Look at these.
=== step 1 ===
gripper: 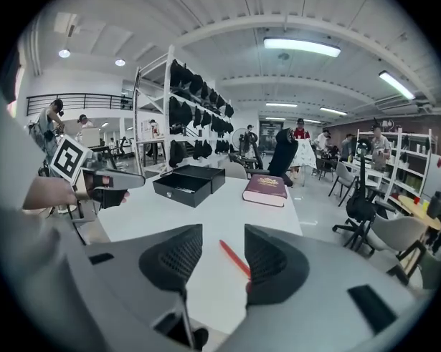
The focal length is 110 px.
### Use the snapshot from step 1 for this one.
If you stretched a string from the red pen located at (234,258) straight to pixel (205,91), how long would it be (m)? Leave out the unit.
1.71

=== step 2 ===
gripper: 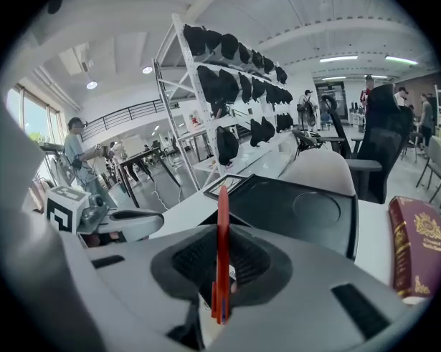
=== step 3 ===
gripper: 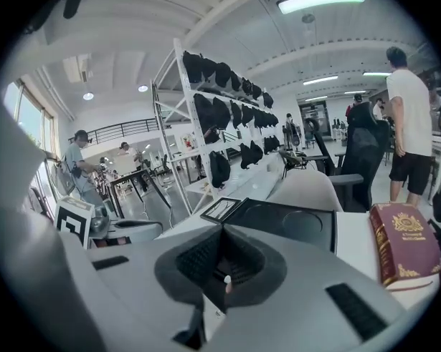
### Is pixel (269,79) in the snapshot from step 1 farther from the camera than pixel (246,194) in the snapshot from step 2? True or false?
True

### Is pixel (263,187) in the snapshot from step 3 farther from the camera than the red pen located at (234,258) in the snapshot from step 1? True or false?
True

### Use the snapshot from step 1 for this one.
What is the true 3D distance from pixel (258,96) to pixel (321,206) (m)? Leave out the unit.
4.21

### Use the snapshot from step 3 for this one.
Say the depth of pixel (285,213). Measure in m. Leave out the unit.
0.23

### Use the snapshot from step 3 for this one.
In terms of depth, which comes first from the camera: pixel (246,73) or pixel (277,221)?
pixel (277,221)

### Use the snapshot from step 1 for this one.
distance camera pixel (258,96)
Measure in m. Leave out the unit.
3.51

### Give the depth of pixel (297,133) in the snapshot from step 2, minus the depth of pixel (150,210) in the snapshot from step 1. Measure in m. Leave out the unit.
1.16

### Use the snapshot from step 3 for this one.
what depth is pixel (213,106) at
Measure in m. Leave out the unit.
0.67

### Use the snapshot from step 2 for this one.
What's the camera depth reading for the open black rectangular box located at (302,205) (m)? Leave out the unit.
0.16

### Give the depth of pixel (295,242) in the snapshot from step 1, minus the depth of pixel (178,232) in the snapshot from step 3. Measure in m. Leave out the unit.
-0.31

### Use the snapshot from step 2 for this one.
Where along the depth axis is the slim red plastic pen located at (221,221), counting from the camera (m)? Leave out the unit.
0.12

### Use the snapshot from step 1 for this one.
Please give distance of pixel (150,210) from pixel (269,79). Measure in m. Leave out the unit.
3.69

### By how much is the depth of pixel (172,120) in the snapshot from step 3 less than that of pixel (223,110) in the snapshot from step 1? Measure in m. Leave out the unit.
1.16

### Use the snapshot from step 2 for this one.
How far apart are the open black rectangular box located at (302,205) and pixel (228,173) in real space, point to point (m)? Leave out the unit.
0.37

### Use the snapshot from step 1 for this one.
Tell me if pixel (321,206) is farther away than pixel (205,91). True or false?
True

